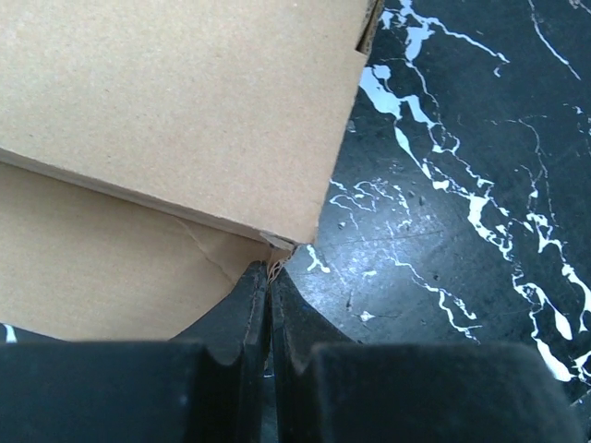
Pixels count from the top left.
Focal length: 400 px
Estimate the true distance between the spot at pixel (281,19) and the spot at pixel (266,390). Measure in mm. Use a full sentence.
The actual distance between the spot at pixel (281,19) and the spot at pixel (266,390) is close to 146 millimeters.
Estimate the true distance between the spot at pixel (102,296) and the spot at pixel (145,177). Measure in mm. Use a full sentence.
The actual distance between the spot at pixel (102,296) and the spot at pixel (145,177) is close to 79 millimeters.
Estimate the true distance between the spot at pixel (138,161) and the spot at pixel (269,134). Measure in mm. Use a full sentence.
The actual distance between the spot at pixel (138,161) and the spot at pixel (269,134) is close to 37 millimeters.
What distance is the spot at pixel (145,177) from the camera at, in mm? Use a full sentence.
From the lens, the spot at pixel (145,177) is about 108 millimeters away.
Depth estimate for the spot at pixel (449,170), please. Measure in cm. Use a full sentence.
From the lens, the spot at pixel (449,170) is about 19.2 centimeters away.
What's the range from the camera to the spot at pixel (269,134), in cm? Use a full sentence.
From the viewpoint of this photo, the spot at pixel (269,134) is 11.4 centimeters away.
